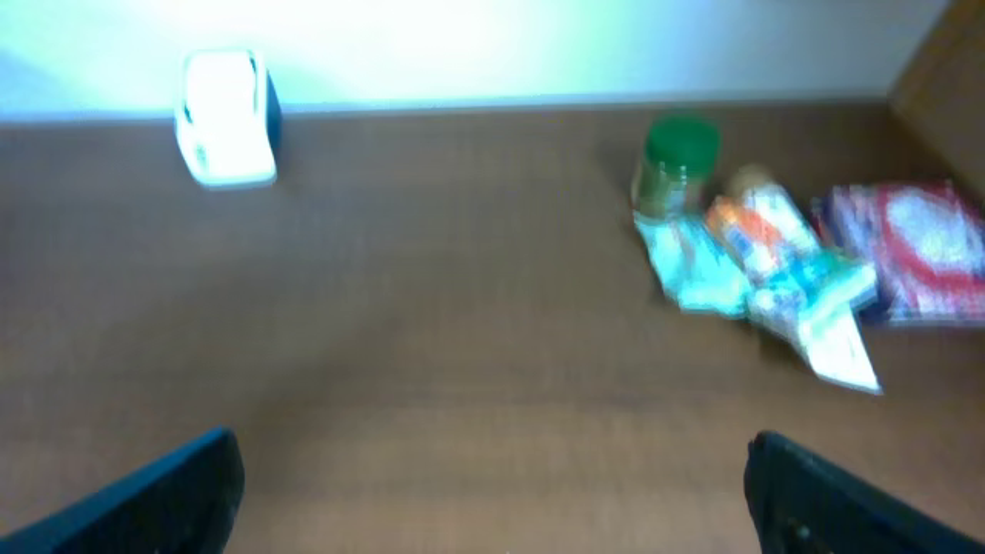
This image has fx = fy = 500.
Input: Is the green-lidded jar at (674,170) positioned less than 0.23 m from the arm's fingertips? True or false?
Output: false
